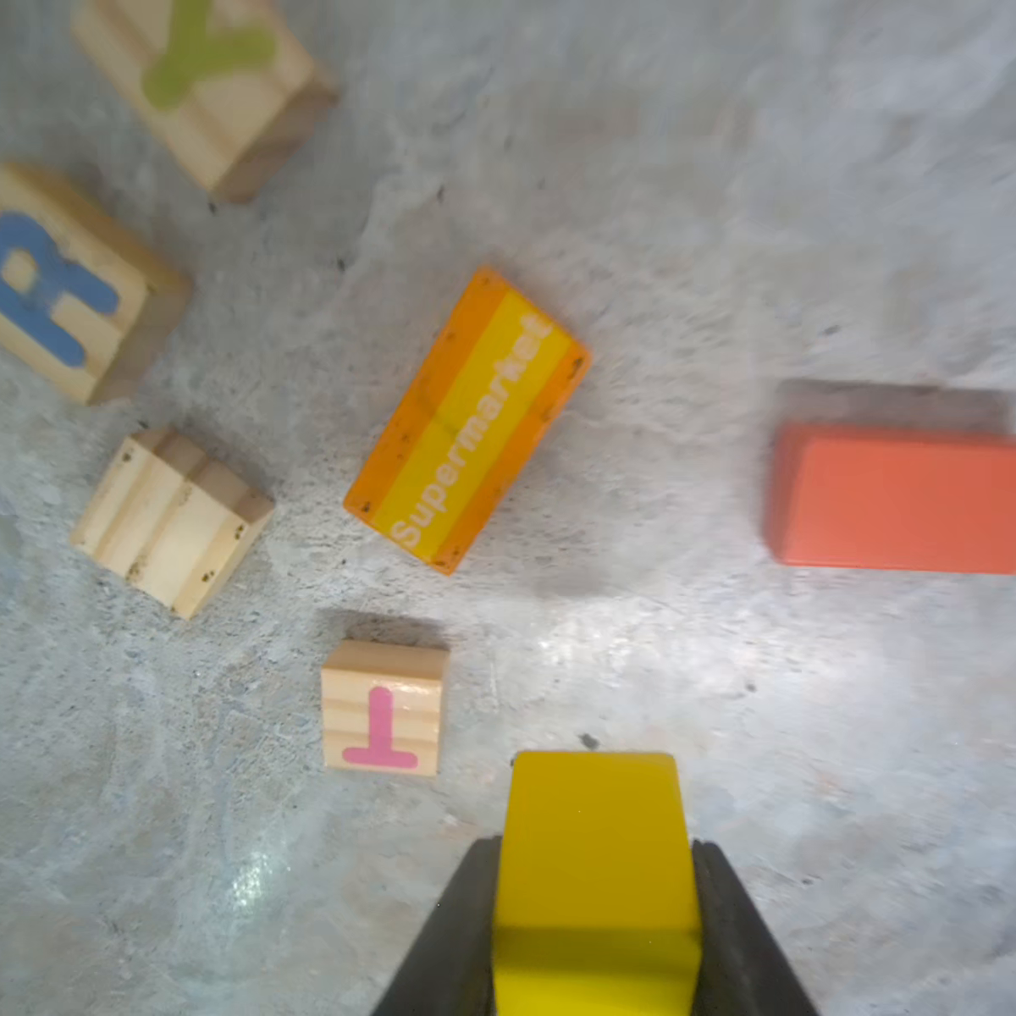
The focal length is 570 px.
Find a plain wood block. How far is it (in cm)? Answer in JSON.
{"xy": [174, 516], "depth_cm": 12.7}
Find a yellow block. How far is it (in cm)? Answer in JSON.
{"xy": [598, 922], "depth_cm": 7.8}
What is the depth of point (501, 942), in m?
0.078
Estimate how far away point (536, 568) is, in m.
0.150
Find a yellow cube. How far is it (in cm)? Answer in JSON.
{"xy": [208, 65], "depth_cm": 9.9}
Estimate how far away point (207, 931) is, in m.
0.191
